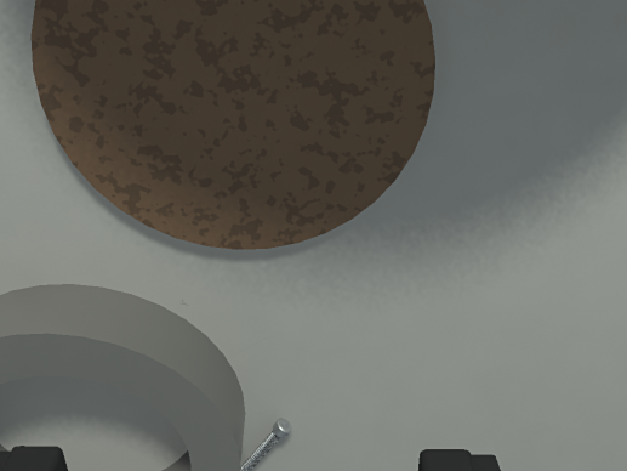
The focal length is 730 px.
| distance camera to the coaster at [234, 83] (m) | 0.190 |
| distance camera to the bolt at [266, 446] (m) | 0.259 |
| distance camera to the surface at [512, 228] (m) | 0.219 |
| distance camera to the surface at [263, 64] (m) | 0.187 |
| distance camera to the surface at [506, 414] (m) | 0.260 |
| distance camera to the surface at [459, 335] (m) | 0.240 |
